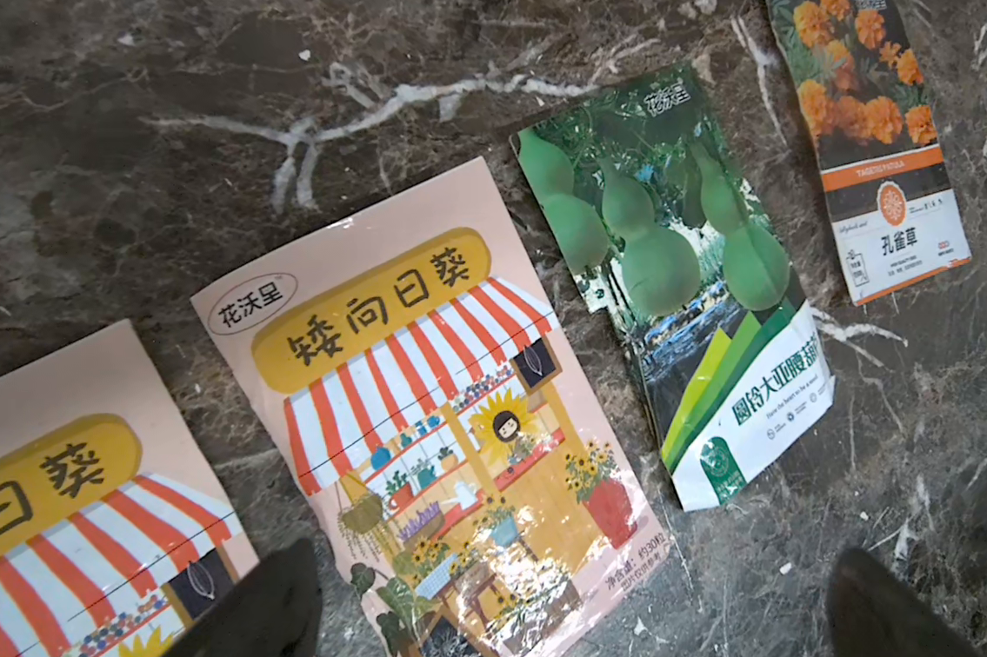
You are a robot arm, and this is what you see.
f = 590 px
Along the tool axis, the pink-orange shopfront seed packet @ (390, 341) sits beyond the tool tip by 11 centimetres.
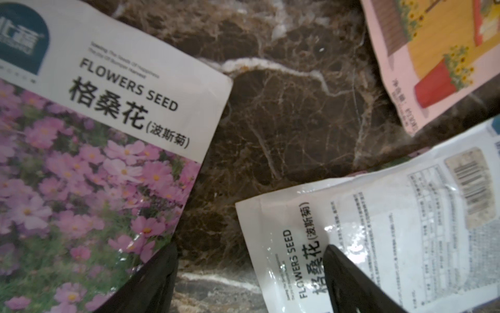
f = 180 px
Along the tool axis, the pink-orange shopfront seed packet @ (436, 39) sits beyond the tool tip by 5 centimetres.
